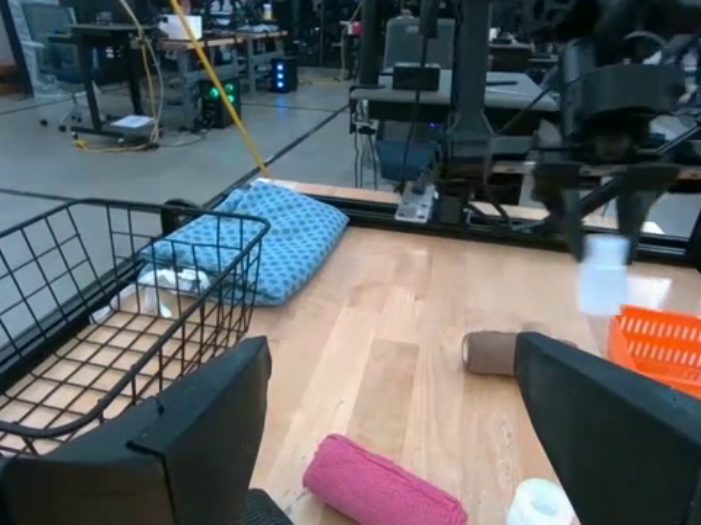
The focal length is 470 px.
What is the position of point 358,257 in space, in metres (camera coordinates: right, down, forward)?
(0.011, -0.007, 0.677)

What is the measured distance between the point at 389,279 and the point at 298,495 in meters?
0.332

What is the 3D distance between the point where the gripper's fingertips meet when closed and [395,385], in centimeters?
35.1

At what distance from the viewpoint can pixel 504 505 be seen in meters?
0.340

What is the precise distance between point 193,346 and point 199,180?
3.248m

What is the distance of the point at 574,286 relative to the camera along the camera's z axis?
0.628 meters

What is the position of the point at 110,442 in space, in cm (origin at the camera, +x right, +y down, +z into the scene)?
(-3.1, 2.3, 6.0)

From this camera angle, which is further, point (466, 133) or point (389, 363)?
point (466, 133)

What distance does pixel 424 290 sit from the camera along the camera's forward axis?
0.602 metres

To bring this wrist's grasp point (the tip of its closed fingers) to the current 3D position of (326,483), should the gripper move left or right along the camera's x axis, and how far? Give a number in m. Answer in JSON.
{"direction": "left", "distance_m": 0.026}

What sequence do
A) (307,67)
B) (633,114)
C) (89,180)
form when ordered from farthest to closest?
(307,67) → (89,180) → (633,114)

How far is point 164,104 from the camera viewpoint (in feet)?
15.949

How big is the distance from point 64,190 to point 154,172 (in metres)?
0.633

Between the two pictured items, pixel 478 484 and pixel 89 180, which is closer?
pixel 478 484

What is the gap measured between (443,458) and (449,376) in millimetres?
98

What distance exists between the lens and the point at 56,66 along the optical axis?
4.305 m

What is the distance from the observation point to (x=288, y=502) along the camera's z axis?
33.6 centimetres

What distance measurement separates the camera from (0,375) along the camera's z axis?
41.0 cm

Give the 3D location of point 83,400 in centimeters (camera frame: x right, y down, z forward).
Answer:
(-23.3, 12.1, 40.8)

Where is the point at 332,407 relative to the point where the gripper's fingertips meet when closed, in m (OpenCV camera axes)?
(-0.026, 0.108, 0.308)

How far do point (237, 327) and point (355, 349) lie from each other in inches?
5.11

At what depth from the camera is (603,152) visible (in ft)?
1.216

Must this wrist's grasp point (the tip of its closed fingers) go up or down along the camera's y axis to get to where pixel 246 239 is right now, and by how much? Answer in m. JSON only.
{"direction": "up", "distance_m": 0.050}

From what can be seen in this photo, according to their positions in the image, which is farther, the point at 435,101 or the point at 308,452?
the point at 435,101

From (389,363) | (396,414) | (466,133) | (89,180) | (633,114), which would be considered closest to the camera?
(633,114)

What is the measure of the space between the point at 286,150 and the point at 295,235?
3530 mm

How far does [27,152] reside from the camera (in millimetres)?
3947
